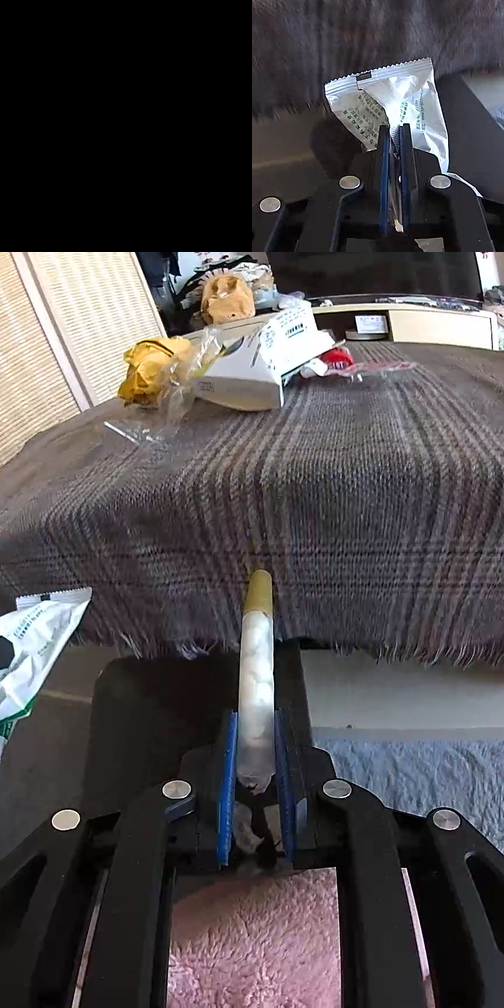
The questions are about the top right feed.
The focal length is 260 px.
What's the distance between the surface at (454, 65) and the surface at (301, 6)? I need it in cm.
19
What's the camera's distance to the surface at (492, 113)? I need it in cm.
56
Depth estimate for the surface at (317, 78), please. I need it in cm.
22
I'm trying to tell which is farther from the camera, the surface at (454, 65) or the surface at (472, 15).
surface at (454, 65)
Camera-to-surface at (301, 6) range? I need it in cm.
15
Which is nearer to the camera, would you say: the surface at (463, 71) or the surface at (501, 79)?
surface at (463, 71)
